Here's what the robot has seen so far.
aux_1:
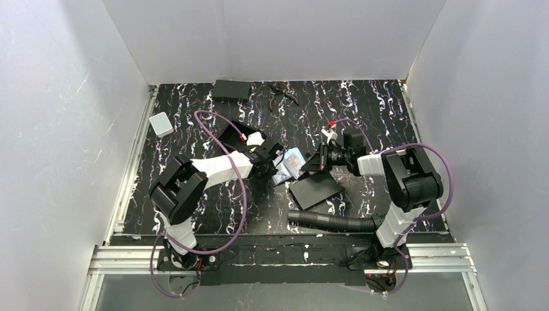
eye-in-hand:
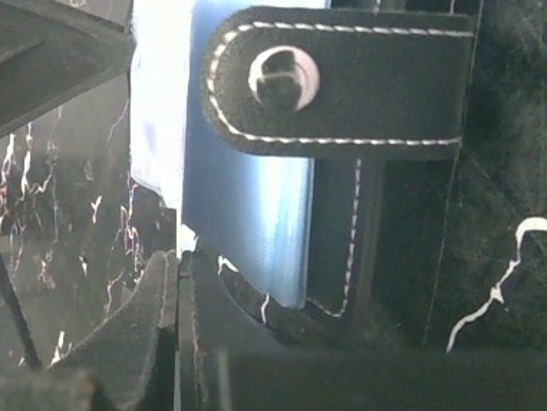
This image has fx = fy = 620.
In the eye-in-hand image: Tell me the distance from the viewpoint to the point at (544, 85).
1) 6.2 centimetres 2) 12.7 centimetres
2)

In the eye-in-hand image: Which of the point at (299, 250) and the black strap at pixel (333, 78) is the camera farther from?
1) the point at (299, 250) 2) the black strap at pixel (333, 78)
1)

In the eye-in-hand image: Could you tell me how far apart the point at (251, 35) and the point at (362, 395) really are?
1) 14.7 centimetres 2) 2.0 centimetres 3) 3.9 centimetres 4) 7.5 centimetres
4)

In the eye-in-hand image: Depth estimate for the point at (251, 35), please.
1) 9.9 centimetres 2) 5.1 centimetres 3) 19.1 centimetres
1)

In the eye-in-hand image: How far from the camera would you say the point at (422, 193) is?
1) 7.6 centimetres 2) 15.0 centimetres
2)

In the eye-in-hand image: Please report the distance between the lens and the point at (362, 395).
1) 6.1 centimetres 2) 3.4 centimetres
2)

